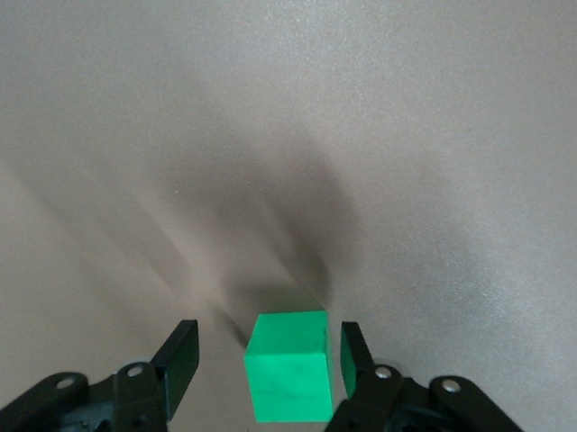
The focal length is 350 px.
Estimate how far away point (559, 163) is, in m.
0.129
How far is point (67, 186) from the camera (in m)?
0.158
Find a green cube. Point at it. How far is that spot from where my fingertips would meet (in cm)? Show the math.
Where the fingertips would meet: at (269, 351), depth ~ 16.4 cm
Green cube: at (288, 364), depth ~ 12.5 cm
Forward = object depth - fingertip depth = 12.5 - 16.4 = -3.9 cm
Right of the fingertips ~ 1.0 cm
Down from the fingertips ~ -1.0 cm
Distance = sqrt(forward**2 + right**2 + down**2) = sqrt((-3.9)**2 + 1.0**2 + (-1.0)**2) = 4.1 cm
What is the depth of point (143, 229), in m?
0.156
